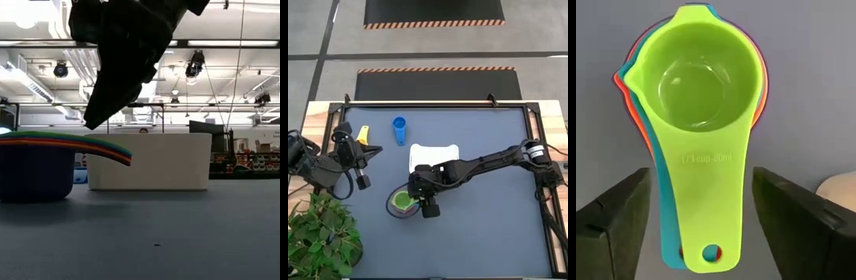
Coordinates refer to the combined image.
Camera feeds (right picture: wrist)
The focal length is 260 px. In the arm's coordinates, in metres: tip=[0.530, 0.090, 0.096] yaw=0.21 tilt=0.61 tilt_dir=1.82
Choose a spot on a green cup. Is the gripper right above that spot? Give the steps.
Green cup: at (704, 85)
Where the gripper would land: (703, 187)
Offset right in the image: about 0.003 m
Offset up in the image: about 0.058 m
Image right, in the arm's axes = (cos(yaw), sin(yaw)) = (cos(0.21), sin(0.21)) = (0.978, 0.208)
Image up, in the arm's axes = (-sin(yaw), cos(yaw)) = (-0.208, 0.978)
Move = offset right * image right + offset up * image up = 0.003 * (0.978, 0.208) + 0.058 * (-0.208, 0.978) = (-0.009, 0.057) m
New position = tip + move = (0.530, 0.090) + (-0.009, 0.057) = (0.521, 0.147) m
Distance to move = sqrt((-0.009)^2 + 0.057^2) = 0.058 m
Lined up (within 0.02 m)? 0.058 >= 0.02, so no
